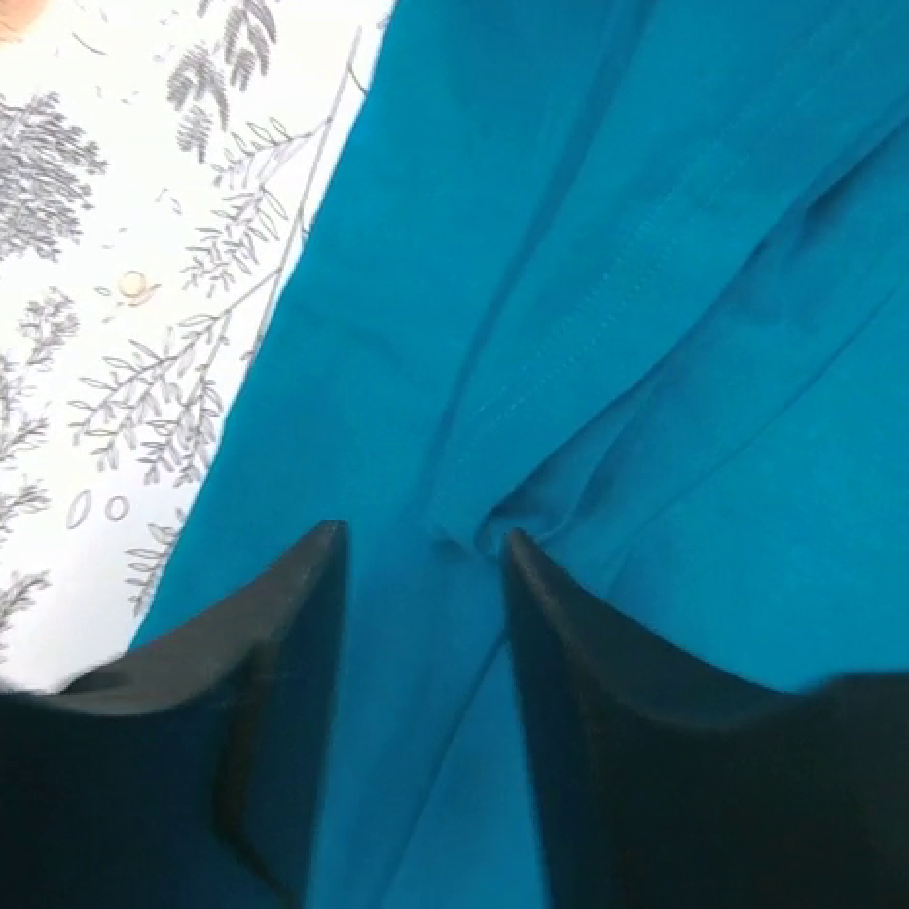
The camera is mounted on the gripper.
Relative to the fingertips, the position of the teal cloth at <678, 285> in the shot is higher.
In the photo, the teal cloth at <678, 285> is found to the right of the gripper.
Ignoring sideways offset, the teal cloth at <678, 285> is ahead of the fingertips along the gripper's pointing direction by 6.8 centimetres.
